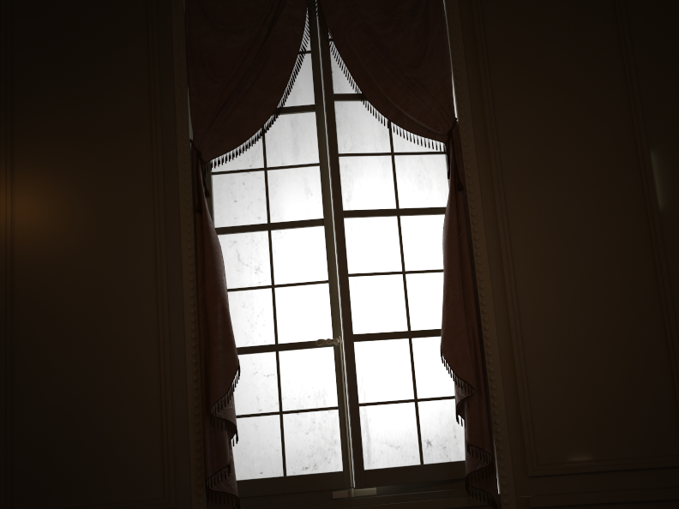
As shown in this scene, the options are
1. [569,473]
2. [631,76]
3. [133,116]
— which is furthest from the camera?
[133,116]

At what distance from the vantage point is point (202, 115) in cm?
380

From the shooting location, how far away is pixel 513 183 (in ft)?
11.7

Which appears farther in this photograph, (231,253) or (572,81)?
(231,253)

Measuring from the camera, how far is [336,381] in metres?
3.68

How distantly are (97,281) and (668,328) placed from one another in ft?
8.27

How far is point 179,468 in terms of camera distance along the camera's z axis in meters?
3.37

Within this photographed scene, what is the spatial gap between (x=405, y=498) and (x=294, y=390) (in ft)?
2.44

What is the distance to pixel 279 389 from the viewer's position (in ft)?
12.2

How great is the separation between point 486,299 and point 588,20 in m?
1.40

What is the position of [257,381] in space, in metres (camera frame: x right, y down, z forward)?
(-0.40, 0.63, 3.73)

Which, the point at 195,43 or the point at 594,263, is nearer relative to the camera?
the point at 594,263

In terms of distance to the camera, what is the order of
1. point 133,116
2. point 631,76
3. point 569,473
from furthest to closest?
1. point 133,116
2. point 631,76
3. point 569,473

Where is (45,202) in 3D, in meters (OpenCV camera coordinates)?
(-1.33, -0.23, 3.53)

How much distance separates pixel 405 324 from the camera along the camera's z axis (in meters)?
3.69

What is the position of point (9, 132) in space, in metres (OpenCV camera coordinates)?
(-1.48, -0.54, 3.54)

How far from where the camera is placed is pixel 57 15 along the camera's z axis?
12.4 ft

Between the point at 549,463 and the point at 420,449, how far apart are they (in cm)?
62

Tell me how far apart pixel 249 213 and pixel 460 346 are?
131 centimetres

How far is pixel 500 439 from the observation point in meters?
3.31

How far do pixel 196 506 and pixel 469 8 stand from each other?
8.86 ft

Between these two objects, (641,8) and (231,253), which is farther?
(231,253)

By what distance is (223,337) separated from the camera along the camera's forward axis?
3406 millimetres
